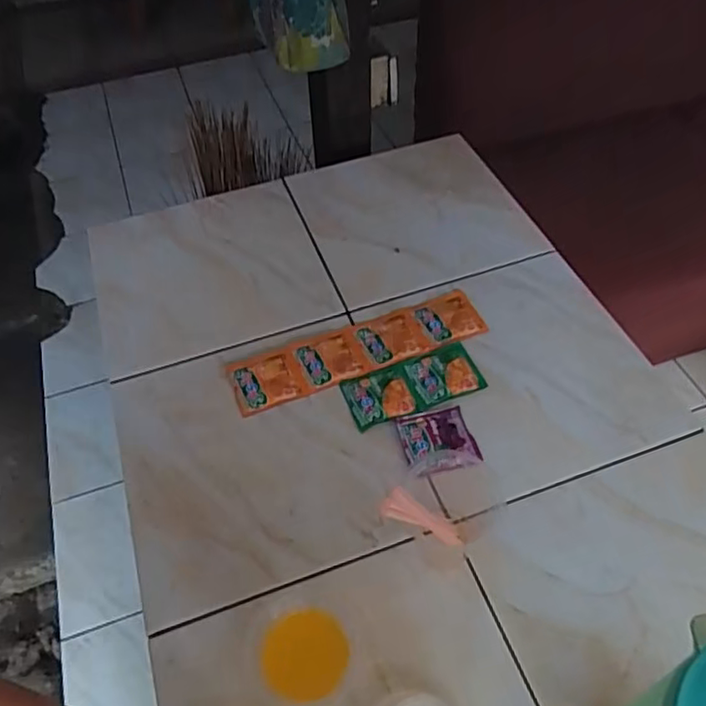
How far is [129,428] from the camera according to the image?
27.20 inches

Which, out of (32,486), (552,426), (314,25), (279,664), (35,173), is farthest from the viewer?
(35,173)

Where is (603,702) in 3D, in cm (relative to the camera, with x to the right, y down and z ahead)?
(20.6, 28.7, 51.4)

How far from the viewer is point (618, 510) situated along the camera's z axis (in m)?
0.617

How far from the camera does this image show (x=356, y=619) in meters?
0.578

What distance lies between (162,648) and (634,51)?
1.580 metres

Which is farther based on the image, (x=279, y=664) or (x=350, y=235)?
(x=350, y=235)

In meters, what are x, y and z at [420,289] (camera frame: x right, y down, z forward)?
(0.086, -0.081, 0.803)

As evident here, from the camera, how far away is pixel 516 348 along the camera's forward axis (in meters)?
0.744

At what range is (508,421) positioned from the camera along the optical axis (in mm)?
678

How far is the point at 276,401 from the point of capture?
70.4cm

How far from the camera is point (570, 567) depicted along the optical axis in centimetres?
57.9

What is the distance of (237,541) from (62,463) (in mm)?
937

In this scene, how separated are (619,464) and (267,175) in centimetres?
64.6

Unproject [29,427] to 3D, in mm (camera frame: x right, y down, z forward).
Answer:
(-787, 182, 1520)

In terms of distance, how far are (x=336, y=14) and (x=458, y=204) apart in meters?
0.296

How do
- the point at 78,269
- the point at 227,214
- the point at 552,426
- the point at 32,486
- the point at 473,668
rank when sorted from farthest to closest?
the point at 78,269, the point at 32,486, the point at 227,214, the point at 552,426, the point at 473,668

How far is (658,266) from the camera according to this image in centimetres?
128.1

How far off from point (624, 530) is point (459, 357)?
0.811ft

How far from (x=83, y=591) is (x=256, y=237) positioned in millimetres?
810

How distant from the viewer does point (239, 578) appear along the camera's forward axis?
1.928ft

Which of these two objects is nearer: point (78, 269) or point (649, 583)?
point (649, 583)

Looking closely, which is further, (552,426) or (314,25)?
(314,25)
